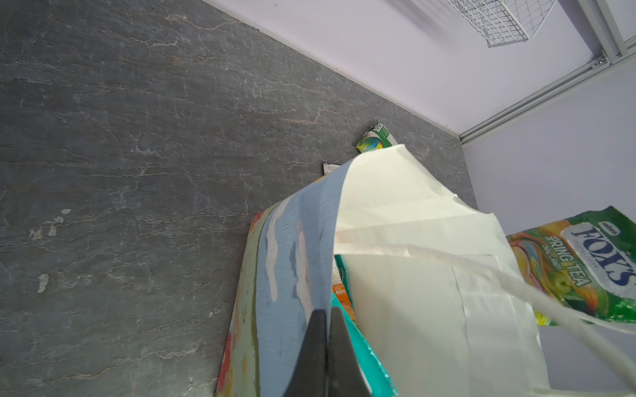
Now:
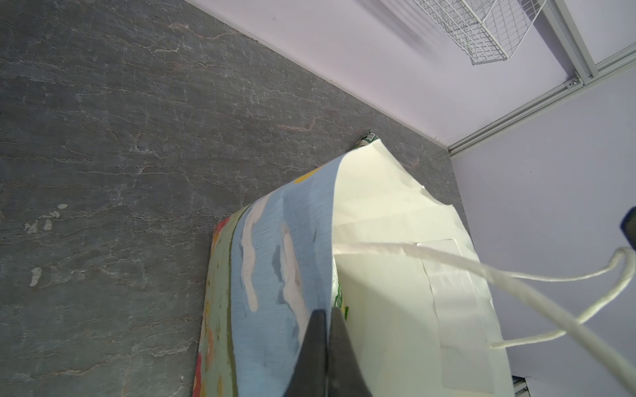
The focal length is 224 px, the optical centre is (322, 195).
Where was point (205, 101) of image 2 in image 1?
[206, 96]
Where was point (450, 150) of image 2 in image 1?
[462, 138]
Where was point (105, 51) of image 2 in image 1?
[101, 48]
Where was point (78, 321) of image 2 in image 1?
[87, 326]
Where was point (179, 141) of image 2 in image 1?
[181, 140]
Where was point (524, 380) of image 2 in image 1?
hidden
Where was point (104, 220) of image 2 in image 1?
[108, 224]
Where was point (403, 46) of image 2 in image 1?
[413, 29]
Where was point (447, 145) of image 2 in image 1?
[458, 133]
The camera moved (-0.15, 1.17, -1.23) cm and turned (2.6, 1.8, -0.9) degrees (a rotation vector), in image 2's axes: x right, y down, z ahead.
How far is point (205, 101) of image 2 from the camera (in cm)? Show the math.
Same point in image 1: (206, 96)
Lens distortion: small
Without the rotation = (206, 96) rotated by (-2.6, -1.8, 0.9) degrees = (201, 105)
Disparity in x = 201 - 205 = -4 px, too small to triangulate
Depth ≈ 38.3 cm
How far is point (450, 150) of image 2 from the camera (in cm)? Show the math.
Same point in image 1: (462, 138)
Lens distortion: small
Without the rotation = (462, 138) rotated by (-2.6, -1.8, 0.9) degrees = (452, 152)
Disparity in x = 452 - 450 = 2 px, too small to triangulate
Depth ≈ 89.6 cm
